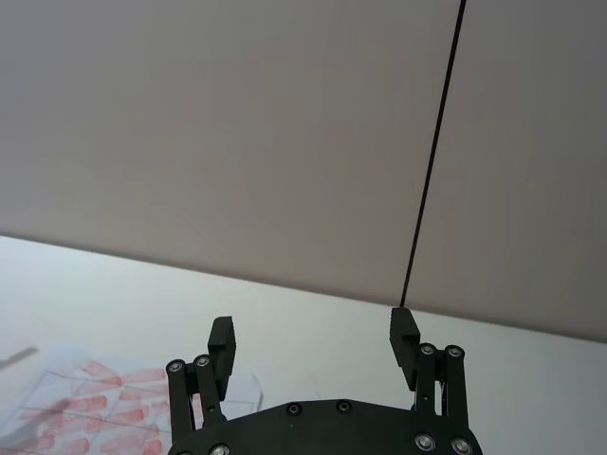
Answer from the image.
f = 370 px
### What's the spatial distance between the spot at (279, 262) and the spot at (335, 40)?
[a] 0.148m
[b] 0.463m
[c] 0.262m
c

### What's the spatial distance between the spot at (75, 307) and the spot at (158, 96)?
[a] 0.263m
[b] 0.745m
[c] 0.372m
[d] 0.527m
a

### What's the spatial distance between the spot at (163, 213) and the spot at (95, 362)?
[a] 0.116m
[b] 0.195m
b

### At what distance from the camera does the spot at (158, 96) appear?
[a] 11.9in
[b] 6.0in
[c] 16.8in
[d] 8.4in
c

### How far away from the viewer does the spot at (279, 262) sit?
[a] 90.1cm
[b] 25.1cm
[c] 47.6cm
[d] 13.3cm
c

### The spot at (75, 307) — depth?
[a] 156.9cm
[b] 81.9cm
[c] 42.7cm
c

